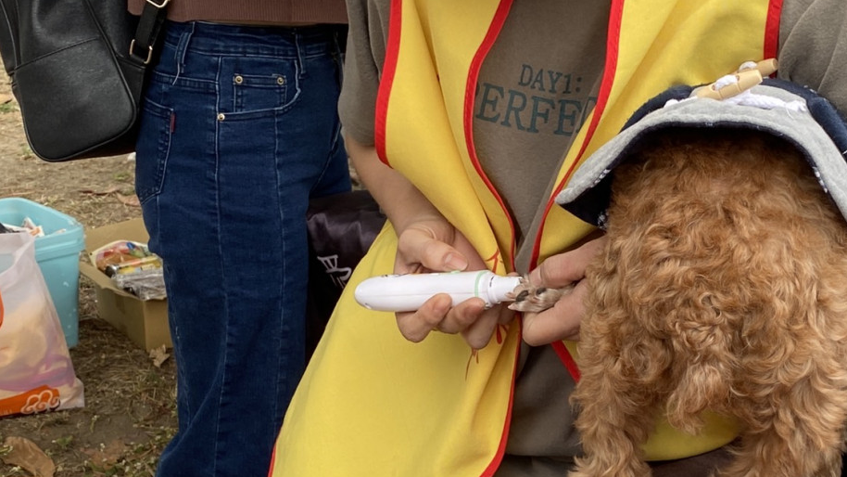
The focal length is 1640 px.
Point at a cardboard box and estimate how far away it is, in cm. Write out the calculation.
Location: (120, 301)
Edge pixels: (100, 228), (150, 350)
Span in pixels = sqrt((150 - 100)^2 + (350 - 228)^2) = 132 px
Actual span: about 24.1 cm
Distance = focal length * actual span / span in pixels = 1640 * 24.1 / 132 = 299.4 cm
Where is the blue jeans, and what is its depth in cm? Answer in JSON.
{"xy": [229, 280], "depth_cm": 178.6}
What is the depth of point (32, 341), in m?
2.645
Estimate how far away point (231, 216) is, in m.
1.764
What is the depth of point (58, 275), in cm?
286.8
